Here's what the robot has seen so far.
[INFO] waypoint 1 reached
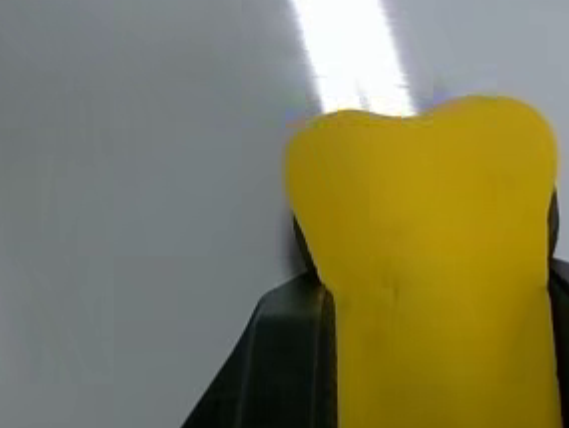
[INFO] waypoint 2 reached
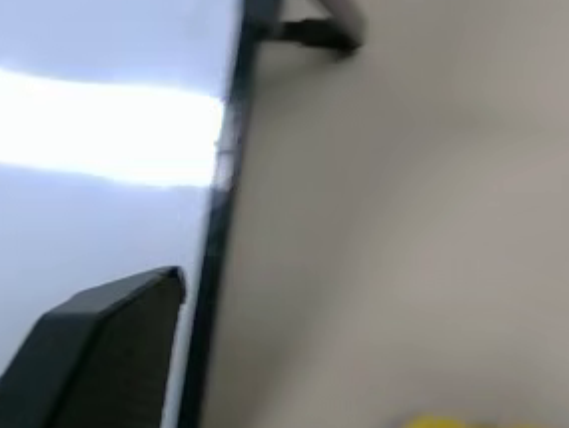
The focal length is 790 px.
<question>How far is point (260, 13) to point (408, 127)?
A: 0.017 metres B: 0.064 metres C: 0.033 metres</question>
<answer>B</answer>
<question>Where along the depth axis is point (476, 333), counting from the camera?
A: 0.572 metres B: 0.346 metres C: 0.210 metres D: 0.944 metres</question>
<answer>C</answer>
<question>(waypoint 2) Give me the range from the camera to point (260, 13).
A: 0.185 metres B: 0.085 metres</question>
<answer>A</answer>
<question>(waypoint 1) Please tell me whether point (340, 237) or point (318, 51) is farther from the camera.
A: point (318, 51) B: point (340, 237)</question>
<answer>A</answer>
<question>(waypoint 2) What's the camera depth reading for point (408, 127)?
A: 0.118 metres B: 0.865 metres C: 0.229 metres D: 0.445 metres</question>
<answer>C</answer>
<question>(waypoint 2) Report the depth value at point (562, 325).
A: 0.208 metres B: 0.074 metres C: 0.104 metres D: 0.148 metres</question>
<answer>A</answer>
